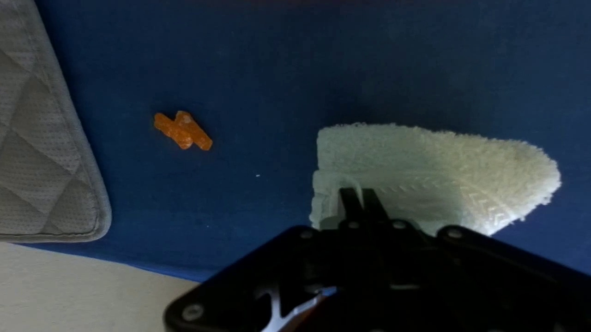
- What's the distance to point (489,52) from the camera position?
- Point (489,52) is at a depth of 7.4 in.
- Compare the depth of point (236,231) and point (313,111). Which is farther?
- Seen from the camera, of point (236,231) and point (313,111) the further one is point (236,231).
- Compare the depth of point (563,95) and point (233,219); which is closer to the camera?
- Looking at point (563,95) and point (233,219), the camera sits closer to point (563,95).
